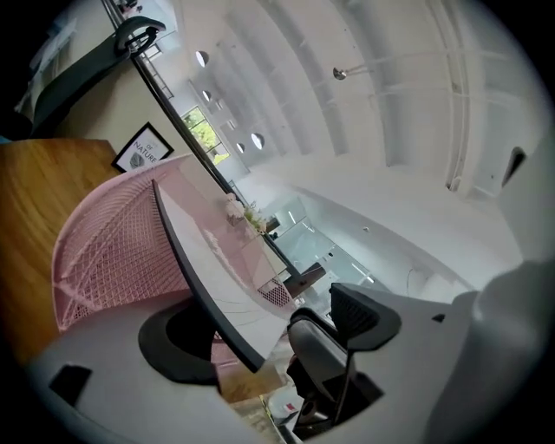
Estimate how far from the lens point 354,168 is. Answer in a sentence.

The camera is separated from point 354,168 by 2.43m.

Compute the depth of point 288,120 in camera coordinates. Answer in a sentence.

The camera depth at point 288,120 is 3.50m.

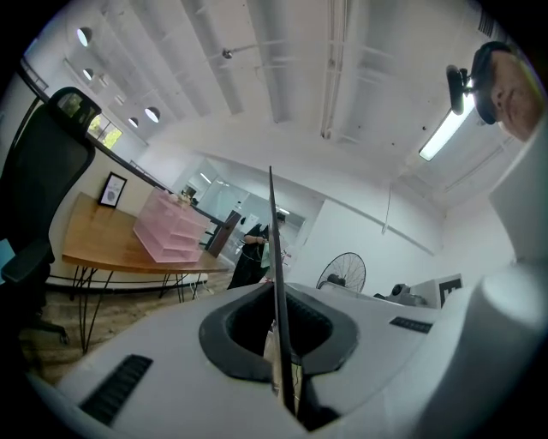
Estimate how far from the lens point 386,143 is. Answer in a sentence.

The camera is separated from point 386,143 by 1.67m.

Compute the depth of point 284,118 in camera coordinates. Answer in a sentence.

The camera depth at point 284,118 is 2.58m.

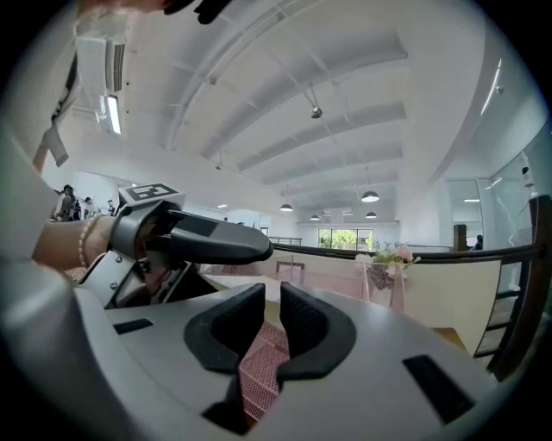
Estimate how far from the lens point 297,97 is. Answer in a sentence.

The camera is separated from point 297,97 by 1.86m.

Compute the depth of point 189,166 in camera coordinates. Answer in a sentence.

The camera depth at point 189,166 is 3.82m.

